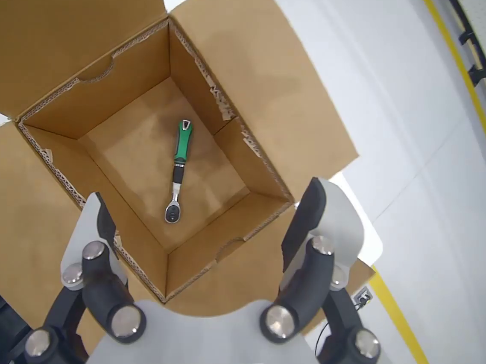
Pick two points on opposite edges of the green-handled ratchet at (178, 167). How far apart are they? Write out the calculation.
True size ≈ 20.4 cm
Edges: (171, 223), (185, 119)
Apparent size = √((185 - 171)² + (223 - 119)²) = 105 px
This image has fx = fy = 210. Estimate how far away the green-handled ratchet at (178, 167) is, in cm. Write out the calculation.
Depth = focal length · true size / apparent size = 210 · 20.4 / 105 = 40.8 cm
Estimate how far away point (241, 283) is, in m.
0.25
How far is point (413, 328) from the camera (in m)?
1.36
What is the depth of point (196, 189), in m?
0.43
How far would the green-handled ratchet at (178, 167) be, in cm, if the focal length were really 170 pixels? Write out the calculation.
Depth = focal length · true size / apparent size = 170 · 20.4 / 105 = 33.0 cm
